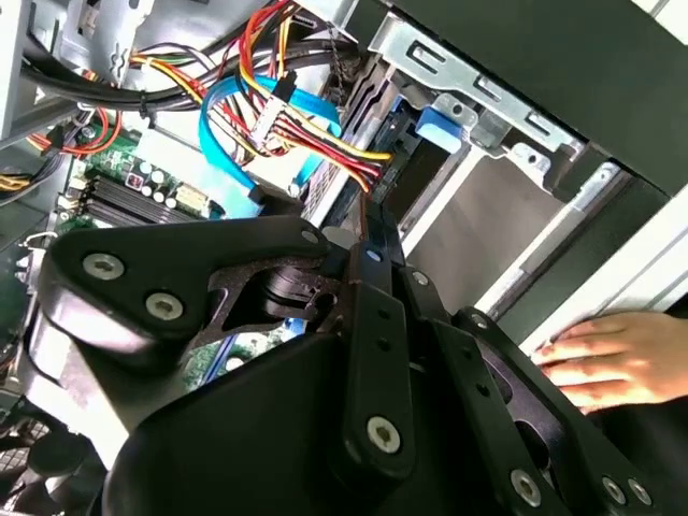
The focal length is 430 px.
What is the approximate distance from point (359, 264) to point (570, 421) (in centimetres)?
6.1

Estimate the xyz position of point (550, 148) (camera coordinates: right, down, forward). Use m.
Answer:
(0.072, -0.037, 0.147)

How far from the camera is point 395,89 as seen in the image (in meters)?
0.167

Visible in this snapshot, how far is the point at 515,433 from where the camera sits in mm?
78

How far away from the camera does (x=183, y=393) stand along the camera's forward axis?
7.2 cm

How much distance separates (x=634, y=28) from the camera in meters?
0.124

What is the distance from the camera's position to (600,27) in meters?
0.123

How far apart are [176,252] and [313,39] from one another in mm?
174

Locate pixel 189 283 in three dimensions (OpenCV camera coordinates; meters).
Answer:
(-0.028, 0.005, 0.078)

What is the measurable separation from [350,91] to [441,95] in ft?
0.414

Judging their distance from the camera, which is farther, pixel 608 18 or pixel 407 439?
pixel 608 18

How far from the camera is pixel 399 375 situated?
78 mm

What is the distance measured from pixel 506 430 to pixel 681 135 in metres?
0.126

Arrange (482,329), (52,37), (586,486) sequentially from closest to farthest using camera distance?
(586,486)
(482,329)
(52,37)

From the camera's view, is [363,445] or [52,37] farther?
[52,37]

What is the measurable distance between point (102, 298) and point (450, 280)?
0.713ft

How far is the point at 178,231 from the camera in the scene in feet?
0.291

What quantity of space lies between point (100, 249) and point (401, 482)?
0.204 ft

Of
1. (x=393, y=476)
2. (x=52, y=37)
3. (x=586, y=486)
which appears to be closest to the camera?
(x=393, y=476)

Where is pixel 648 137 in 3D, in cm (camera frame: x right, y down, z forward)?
(10.2, -4.0, 14.0)

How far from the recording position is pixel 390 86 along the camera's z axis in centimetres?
17.7

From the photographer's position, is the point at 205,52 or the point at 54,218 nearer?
the point at 205,52

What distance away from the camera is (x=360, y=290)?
0.097m
